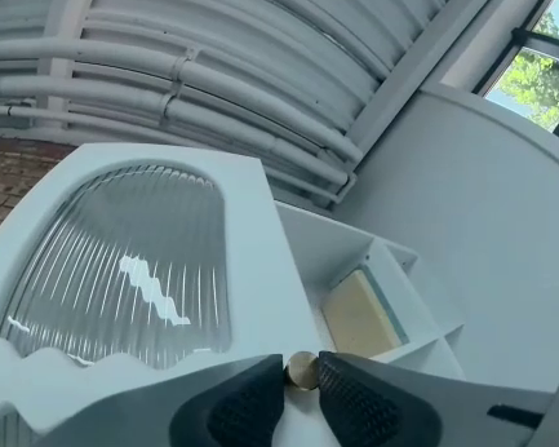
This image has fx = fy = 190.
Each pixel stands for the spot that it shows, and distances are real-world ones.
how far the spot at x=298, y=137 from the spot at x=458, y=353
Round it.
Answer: roughly 58 inches
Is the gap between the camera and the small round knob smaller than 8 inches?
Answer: yes
